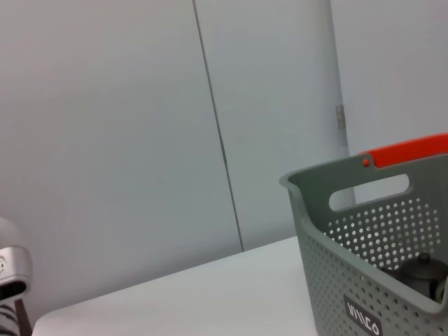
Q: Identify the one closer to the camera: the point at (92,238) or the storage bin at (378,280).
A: storage bin at (378,280)
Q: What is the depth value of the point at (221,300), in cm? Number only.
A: 64.5
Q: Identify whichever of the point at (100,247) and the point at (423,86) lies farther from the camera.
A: point at (100,247)
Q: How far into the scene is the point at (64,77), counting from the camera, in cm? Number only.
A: 70.7
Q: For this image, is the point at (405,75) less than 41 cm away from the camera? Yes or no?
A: No.
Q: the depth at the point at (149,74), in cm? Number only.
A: 74.2
